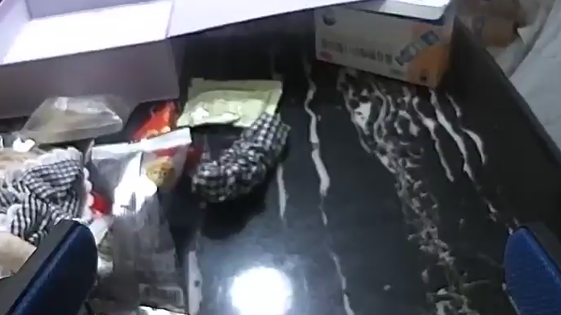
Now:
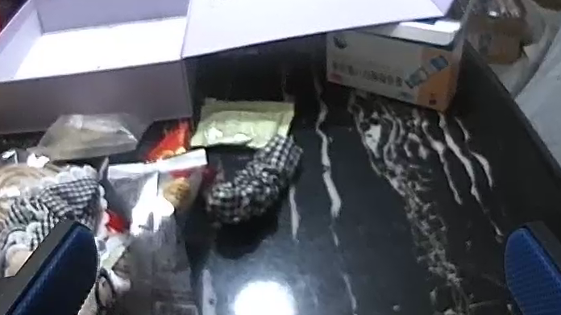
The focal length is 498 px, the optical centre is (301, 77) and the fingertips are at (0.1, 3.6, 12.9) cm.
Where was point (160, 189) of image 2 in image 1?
[143, 169]
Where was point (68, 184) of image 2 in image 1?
[51, 165]
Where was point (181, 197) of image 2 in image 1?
[165, 176]
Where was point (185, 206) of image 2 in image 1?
[169, 185]
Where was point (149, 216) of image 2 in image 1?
[132, 196]
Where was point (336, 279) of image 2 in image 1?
[325, 260]
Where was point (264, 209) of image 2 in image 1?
[251, 187]
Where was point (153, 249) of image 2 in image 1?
[135, 230]
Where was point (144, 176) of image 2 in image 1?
[128, 155]
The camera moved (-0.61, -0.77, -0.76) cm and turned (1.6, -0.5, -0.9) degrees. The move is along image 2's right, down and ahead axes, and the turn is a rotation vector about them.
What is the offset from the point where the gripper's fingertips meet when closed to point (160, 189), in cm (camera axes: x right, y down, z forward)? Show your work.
Same point in image 1: (143, 169)
Lens distortion: small
Without the rotation = (143, 169) rotated by (-1.6, 0.5, 0.9) degrees = (145, 181)
Shift in x = 145 - 160 = -15 px
Pixels from centre = 145 - 301 = -156 px
Depth = (focal length * move right - pixels from centre * move ahead) / shift = (498 * (-0.61) - (-156) * (-0.76)) / (-15) = (-303.78 - 118.56) / (-15) = -422.34 / (-15) = 28.2 cm
Right of the camera ~ -8.4 cm
Down from the camera ~ 6.7 cm
Offset = (right, down, depth) - fingertips = (-8.4, 6.7, 28.2) - (0.1, 3.6, 12.9) = (-8.5, 3.1, 15.3) cm
Between the fingers? no
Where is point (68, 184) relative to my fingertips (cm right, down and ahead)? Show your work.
Same point in image 1: (51, 165)
Lens distortion: too large to triangulate
Depth ~ 29.0 cm
Right of the camera ~ -15.0 cm
Down from the camera ~ 6.9 cm
Offset = (right, down, depth) - fingertips = (-15.0, 6.9, 29.0) - (0.1, 3.6, 12.9) = (-15.1, 3.3, 16.1) cm
Between the fingers? no
